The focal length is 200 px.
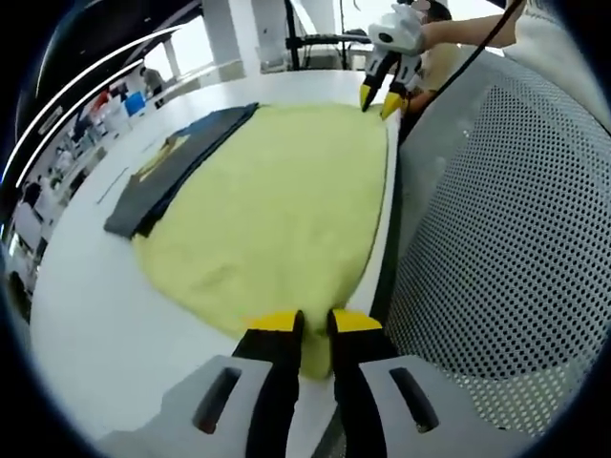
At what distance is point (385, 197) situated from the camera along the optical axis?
176 mm

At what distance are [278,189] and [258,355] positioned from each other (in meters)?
0.154

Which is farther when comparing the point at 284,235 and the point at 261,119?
the point at 261,119

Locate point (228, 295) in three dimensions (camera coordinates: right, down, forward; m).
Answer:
(-0.062, 0.051, 0.133)

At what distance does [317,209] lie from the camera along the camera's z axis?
0.173 meters

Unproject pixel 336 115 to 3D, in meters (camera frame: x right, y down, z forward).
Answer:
(0.035, -0.172, 0.284)

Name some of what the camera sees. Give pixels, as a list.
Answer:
- white perforated mesh panel [506, 220]

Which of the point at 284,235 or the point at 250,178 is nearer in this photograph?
the point at 284,235

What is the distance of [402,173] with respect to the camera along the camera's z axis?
0.200m

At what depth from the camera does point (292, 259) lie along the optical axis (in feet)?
0.482

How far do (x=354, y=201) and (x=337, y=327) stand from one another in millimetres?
111

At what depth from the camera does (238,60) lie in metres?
2.690

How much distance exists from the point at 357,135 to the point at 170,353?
0.308 meters

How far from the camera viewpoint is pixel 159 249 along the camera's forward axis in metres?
0.163

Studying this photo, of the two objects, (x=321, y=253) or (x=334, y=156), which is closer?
(x=321, y=253)

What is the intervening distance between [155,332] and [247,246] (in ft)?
0.386

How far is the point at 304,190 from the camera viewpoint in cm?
18.8

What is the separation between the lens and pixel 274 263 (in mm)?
146
